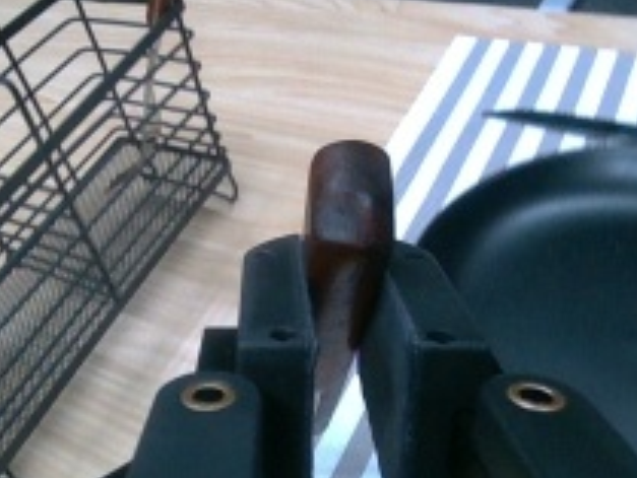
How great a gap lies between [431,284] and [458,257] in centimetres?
22.8

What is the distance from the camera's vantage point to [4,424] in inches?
11.86

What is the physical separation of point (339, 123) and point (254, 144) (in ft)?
0.19

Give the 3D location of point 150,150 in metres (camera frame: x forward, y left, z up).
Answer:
(0.415, 0.106, 0.056)

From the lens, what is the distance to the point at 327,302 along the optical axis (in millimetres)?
96

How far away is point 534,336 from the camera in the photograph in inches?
11.53

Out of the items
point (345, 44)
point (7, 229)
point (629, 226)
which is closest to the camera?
point (629, 226)

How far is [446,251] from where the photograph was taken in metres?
0.32

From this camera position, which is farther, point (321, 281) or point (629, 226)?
point (629, 226)

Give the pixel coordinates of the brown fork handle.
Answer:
(348, 211)

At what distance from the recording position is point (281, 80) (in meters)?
0.48

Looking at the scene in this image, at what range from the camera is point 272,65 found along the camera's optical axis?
493 millimetres

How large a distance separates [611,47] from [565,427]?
0.44 metres

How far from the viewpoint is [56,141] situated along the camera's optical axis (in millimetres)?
246

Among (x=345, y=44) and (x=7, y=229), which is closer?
(x=7, y=229)

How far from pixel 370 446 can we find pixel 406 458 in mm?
204

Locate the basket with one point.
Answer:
[19, 205]

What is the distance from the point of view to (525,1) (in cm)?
167.4

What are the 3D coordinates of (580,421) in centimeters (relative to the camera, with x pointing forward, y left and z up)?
(6.6, -2.6, -1.8)
